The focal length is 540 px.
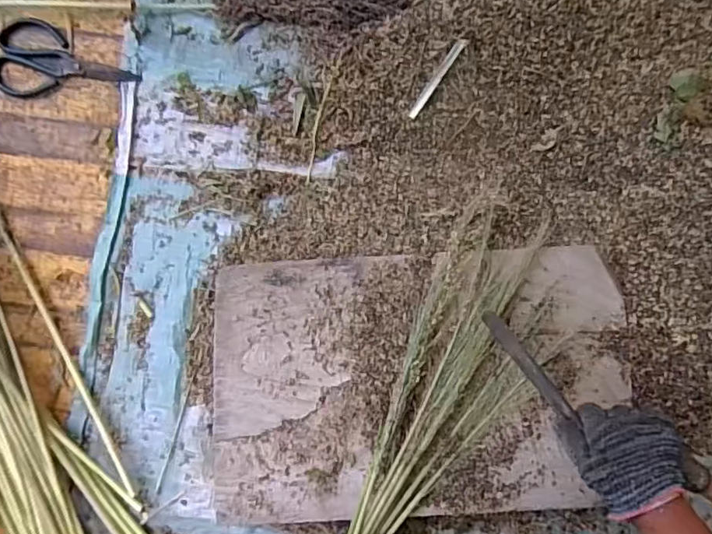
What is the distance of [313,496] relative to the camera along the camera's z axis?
2.044 ft

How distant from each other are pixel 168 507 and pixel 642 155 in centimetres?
72.9

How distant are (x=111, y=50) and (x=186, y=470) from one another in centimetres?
56.5

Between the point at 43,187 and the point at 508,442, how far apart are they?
690 mm

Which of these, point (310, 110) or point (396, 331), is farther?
point (310, 110)

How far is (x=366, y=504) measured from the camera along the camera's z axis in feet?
1.886

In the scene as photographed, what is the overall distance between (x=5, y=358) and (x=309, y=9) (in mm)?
581

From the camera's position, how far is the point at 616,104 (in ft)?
2.101

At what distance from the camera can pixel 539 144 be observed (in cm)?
66.4

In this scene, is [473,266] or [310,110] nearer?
[473,266]

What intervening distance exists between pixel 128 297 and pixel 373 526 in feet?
1.385

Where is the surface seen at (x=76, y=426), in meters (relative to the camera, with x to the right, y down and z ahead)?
(-0.344, 0.203, 0.729)

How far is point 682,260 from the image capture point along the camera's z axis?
589mm

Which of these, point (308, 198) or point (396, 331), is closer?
point (396, 331)

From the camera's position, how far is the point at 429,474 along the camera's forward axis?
0.595 meters

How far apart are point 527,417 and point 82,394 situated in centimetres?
55.3

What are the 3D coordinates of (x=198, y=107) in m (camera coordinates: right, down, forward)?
(-0.203, -0.210, 0.764)

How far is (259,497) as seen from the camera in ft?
2.085

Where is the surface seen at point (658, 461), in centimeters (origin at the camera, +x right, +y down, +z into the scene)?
(28.1, 18.1, 45.7)

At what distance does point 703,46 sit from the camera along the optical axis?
0.630 metres

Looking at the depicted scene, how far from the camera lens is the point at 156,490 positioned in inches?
27.44
